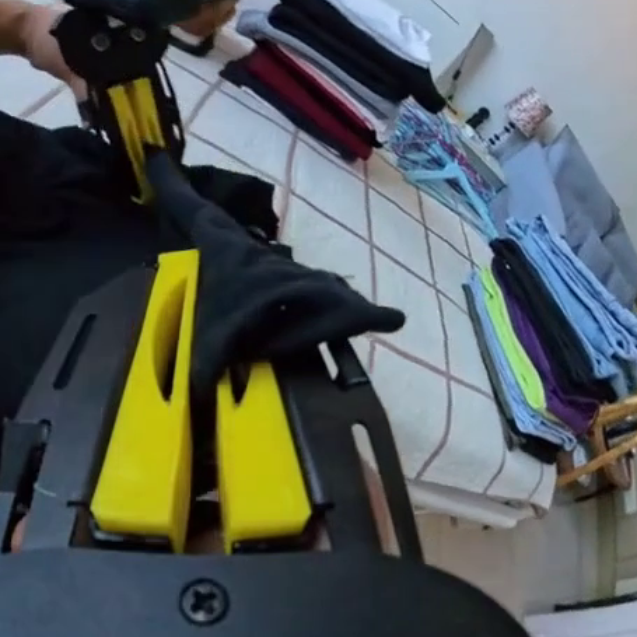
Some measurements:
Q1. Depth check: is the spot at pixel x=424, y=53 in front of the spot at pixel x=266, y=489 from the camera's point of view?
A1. nope

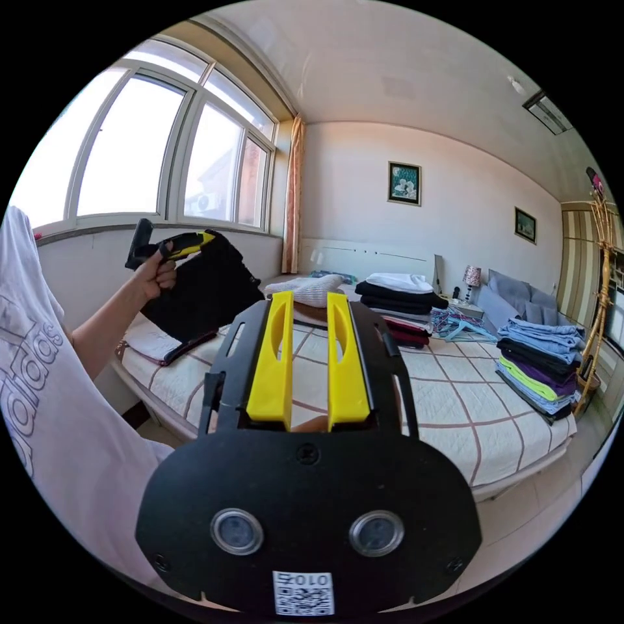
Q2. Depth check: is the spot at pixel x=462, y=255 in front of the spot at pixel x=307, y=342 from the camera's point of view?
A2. nope

